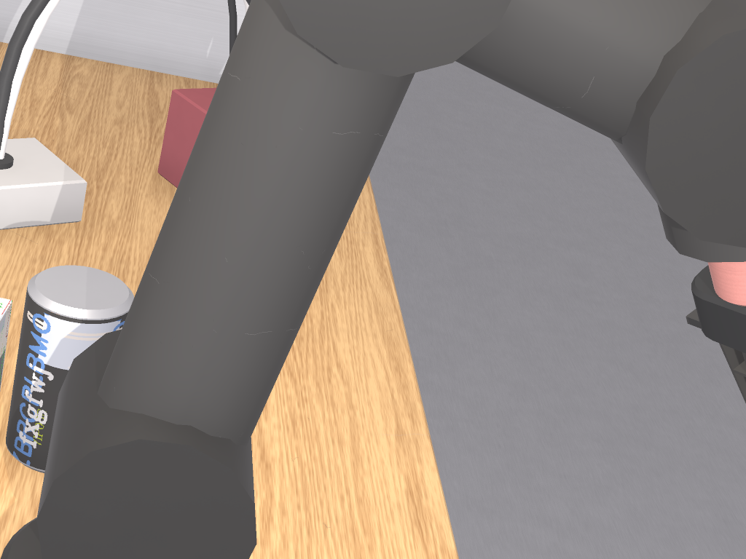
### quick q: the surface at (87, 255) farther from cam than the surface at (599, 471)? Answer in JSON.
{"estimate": false}

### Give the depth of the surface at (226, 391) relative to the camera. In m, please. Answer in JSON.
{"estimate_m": 0.683}

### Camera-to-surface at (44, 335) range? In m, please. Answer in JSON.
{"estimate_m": 0.852}

